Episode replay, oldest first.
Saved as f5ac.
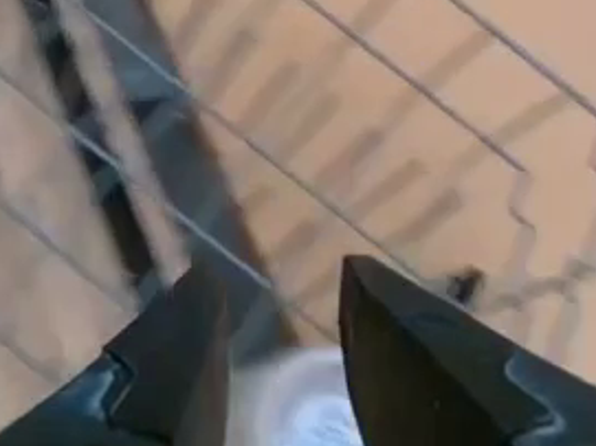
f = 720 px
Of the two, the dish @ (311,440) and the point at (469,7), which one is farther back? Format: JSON {"value": "point at (469,7)"}
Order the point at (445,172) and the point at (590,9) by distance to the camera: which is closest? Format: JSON {"value": "point at (445,172)"}
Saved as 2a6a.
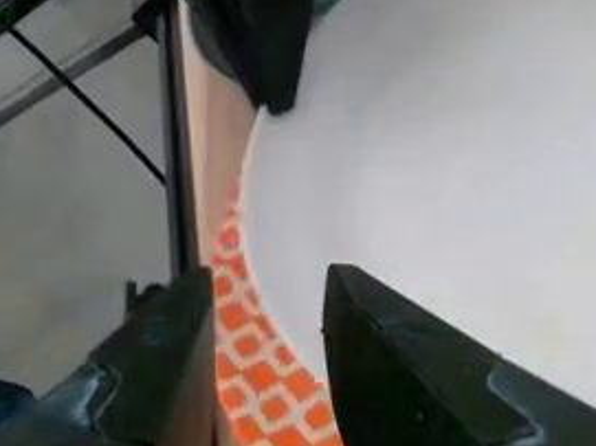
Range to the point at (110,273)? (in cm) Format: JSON {"value_cm": 149.6}
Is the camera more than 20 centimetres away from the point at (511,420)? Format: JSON {"value": false}
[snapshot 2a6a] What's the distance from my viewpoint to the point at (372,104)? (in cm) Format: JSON {"value_cm": 28.6}
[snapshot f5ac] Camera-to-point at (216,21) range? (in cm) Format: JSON {"value_cm": 56.1}
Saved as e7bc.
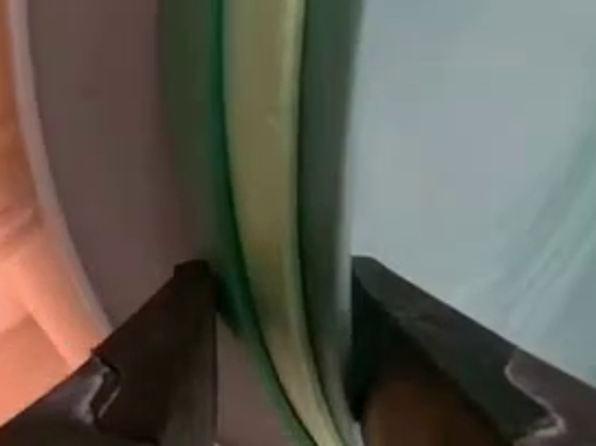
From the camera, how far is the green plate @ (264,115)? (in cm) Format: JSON {"value_cm": 8.6}
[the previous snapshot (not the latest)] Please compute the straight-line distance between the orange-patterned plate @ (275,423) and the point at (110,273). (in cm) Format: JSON {"value_cm": 130.0}
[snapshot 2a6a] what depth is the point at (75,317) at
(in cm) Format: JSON {"value_cm": 149.4}
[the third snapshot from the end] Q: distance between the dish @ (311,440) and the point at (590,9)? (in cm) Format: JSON {"value_cm": 59.2}
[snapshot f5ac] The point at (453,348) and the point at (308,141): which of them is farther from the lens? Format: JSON {"value": "point at (308,141)"}
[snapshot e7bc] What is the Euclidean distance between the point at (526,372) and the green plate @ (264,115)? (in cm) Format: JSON {"value_cm": 4.0}
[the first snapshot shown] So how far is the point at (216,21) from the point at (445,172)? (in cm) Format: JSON {"value_cm": 22.2}
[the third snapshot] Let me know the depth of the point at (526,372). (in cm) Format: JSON {"value_cm": 7.3}
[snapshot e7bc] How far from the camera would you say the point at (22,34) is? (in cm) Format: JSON {"value_cm": 12.4}
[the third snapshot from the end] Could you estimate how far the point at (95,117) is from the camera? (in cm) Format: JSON {"value_cm": 49.3}
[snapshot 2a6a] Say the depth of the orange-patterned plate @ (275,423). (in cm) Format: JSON {"value_cm": 25.7}
